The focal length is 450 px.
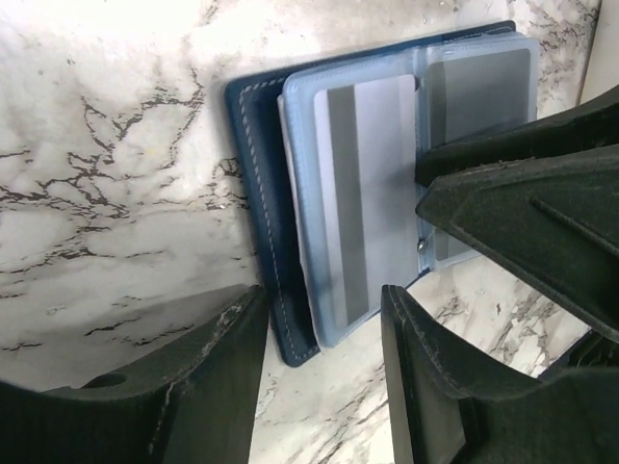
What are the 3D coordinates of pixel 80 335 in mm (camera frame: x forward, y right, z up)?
(121, -59, -27)

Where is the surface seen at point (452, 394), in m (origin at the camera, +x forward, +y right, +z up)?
(0.063, 0.021, -0.023)

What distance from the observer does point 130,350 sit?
0.427ft

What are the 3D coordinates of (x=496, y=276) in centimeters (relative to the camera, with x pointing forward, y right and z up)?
(26.4, 11.4, -2.7)

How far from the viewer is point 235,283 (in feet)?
0.483

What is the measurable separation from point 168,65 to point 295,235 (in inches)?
2.56

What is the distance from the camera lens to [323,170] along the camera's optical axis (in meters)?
0.147

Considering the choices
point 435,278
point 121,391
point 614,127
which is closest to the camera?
point 121,391

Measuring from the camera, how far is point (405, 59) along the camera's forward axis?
0.537 feet

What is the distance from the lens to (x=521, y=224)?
0.141 meters

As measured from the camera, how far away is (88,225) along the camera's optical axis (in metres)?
0.116

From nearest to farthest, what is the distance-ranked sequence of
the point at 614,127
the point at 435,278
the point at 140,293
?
1. the point at 140,293
2. the point at 614,127
3. the point at 435,278

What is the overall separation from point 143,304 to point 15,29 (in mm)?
71

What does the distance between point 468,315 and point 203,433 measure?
0.203m

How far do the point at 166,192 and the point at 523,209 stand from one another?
108 millimetres

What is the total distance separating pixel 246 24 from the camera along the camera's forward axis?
12.9 centimetres

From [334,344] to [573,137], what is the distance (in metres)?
0.122

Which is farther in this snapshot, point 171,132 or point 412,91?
point 412,91

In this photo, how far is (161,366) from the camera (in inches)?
3.25

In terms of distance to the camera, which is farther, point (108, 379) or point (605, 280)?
point (605, 280)

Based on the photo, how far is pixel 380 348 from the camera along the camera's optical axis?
0.206m

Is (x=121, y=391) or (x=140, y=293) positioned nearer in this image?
(x=121, y=391)

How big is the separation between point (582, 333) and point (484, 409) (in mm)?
439
